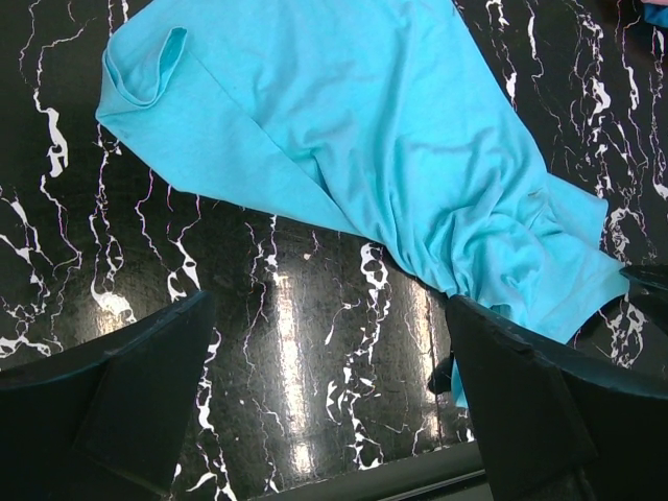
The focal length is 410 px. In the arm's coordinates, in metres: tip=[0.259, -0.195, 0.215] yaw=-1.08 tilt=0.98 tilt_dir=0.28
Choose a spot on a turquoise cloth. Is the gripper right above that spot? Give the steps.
Turquoise cloth: at (358, 117)
Where the gripper would land: (259, 295)
Error right in the image ≈ 0.083 m
Error up in the image ≈ 0.162 m
Image right, in the arm's axes = (cos(yaw), sin(yaw)) = (cos(-1.08), sin(-1.08)) = (0.471, -0.882)
Image up, in the arm's axes = (-sin(yaw), cos(yaw)) = (0.882, 0.471)
Move = error right · image right + error up · image up = 0.083 · (0.471, -0.882) + 0.162 · (0.882, 0.471) = (0.182, 0.003) m
New position = tip + move = (0.259, -0.195) + (0.182, 0.003) = (0.441, -0.192) m
Length of the move = √(0.182² + 0.003²) = 0.182 m
Lined up (within 0.02 m)? 0.182 ≥ 0.02, so no
